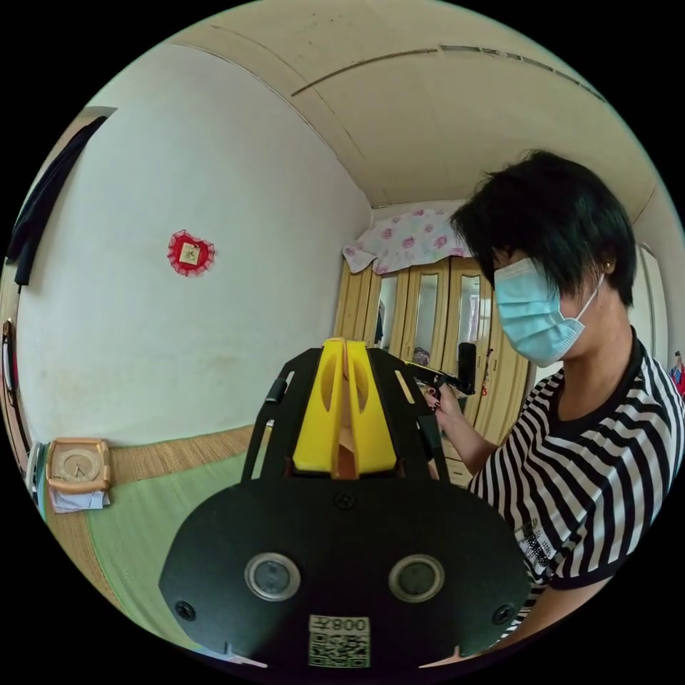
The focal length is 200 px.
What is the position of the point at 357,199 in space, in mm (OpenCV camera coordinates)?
(138, -1917, 2135)

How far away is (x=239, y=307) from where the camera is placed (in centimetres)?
110.8

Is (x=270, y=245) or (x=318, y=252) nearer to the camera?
(x=270, y=245)

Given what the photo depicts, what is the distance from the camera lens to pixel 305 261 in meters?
1.563

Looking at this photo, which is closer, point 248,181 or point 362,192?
point 248,181

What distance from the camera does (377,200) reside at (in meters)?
2.380

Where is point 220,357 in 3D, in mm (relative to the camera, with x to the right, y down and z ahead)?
(-731, 41, 1037)

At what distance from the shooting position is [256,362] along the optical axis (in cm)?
127.3

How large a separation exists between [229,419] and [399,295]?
1.655 meters

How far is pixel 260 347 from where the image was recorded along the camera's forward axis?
128.6cm

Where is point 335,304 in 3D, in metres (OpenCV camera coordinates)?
(-0.117, -0.472, 2.042)

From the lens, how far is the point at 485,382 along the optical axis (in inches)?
52.45

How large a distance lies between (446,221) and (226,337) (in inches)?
77.42

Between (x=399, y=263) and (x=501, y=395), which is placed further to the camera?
(x=399, y=263)

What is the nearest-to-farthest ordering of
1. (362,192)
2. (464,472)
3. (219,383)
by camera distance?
(219,383), (464,472), (362,192)

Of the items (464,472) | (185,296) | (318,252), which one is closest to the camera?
(185,296)

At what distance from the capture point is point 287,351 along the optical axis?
1517 millimetres

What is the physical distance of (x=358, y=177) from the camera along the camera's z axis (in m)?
1.990

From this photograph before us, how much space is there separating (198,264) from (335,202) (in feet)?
5.229

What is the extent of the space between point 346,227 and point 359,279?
695 millimetres

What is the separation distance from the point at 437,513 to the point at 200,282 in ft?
4.018

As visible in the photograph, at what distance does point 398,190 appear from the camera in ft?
6.901

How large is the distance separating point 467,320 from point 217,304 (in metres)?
1.775
